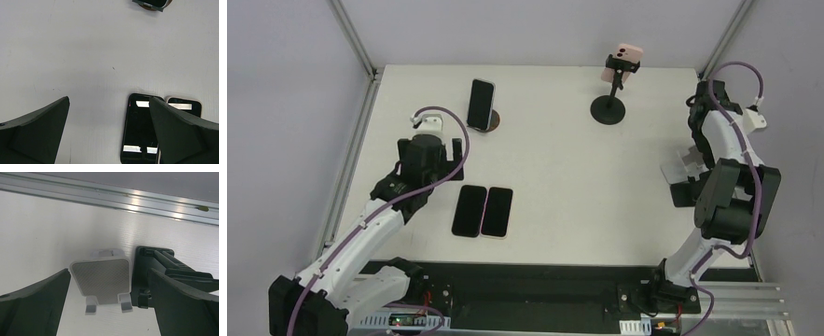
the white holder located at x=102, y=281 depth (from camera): 6in
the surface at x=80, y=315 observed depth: 11in
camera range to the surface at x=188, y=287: 4in
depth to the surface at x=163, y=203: 11in
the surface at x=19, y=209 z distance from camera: 10in
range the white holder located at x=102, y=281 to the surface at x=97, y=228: 5in
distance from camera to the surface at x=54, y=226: 10in
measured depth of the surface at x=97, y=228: 10in
